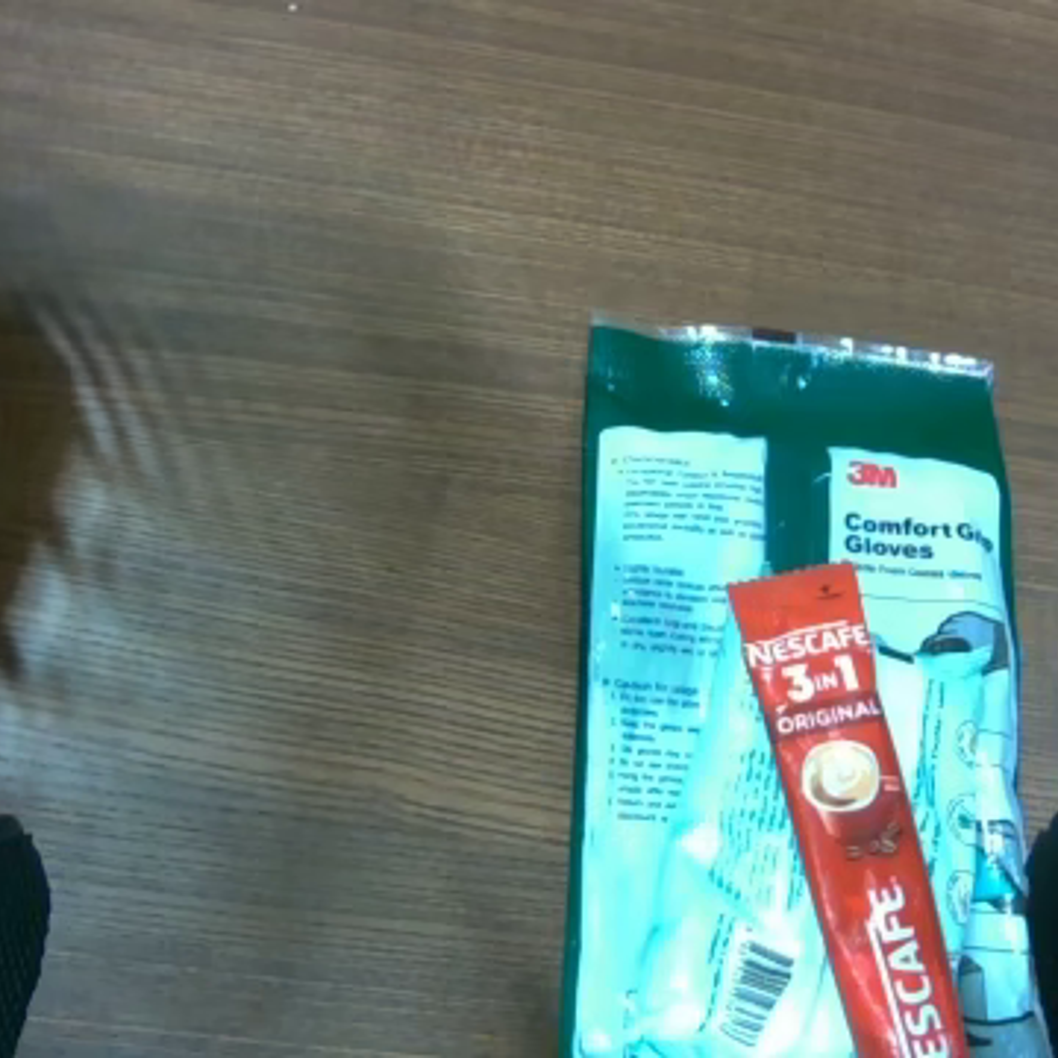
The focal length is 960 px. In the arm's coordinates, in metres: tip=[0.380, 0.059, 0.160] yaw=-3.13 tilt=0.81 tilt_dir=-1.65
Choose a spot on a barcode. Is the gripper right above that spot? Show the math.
Barcode: at (765, 968)
Going straight down, the gripper lands at: (477, 875)
Gap right in the picture ≈ 0.067 m
Gap up in the picture ≈ -0.020 m
Picture right, in the arm's axes = (cos(yaw), sin(yaw)) = (cos(-3.13), sin(-3.13)) = (-1.000, -0.012)
Picture up, in the arm's axes = (-sin(yaw), cos(yaw)) = (0.012, -1.000)
Move = gap right * picture right + gap up * picture up = 0.067 * (-1.000, -0.012) + (-0.020) * (0.012, -1.000) = (-0.067, 0.019) m
Goal = tip + move = (0.380, 0.059) + (-0.067, 0.019) = (0.313, 0.078) m
Distance to move = sqrt((-0.067)^2 + 0.019^2) = 0.070 m
Lined up (within 0.02 m)? 0.070 >= 0.02, so no
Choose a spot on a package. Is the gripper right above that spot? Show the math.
Package: at (792, 454)
Going straight down, the gripper lands at: (477, 875)
Gap right in the picture ≈ 0.091 m
Gap up in the picture ≈ 0.123 m
Picture right, in the arm's axes = (cos(yaw), sin(yaw)) = (cos(-3.13), sin(-3.13)) = (-1.000, -0.012)
Picture up, in the arm's axes = (-sin(yaw), cos(yaw)) = (0.012, -1.000)
Move = gap right * picture right + gap up * picture up = 0.091 * (-1.000, -0.012) + 0.123 * (0.012, -1.000) = (-0.090, -0.124) m
Goal = tip + move = (0.380, 0.059) + (-0.090, -0.124) = (0.290, -0.065) m
Distance to move = sqrt((-0.090)^2 + (-0.124)^2) = 0.153 m
Lined up (within 0.02 m)? 0.153 >= 0.02, so no
